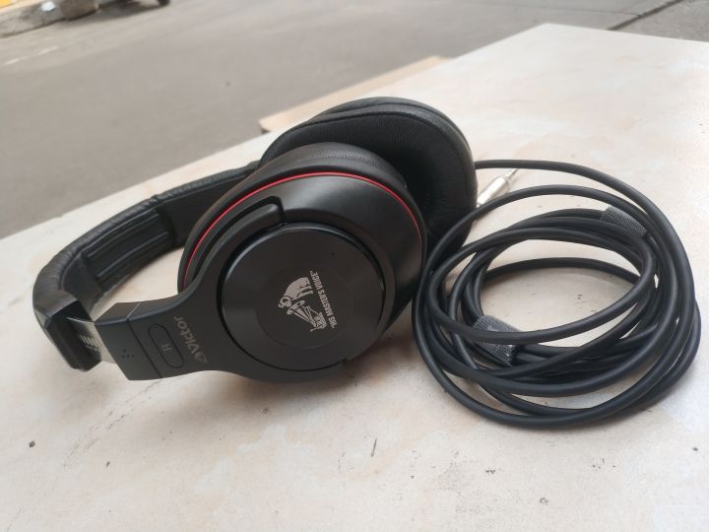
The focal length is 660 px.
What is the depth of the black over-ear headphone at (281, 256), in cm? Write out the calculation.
Edges: (64, 359), (473, 156)
Real size across the view ≈ 20.0 cm
Apparent size = √((473 - 64)² + (359 - 156)²) = 457 px
Depth = focal length · real size / apparent size = 660 · 20.0 / 457 = 28.9 cm
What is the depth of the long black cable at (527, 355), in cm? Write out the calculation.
Edges: (412, 307), (699, 307)
Real size across the view ≈ 12.5 cm
Apparent size = 699 - 412 = 287 px
Depth = focal length · real size / apparent size = 660 · 12.5 / 287 = 28.7 cm
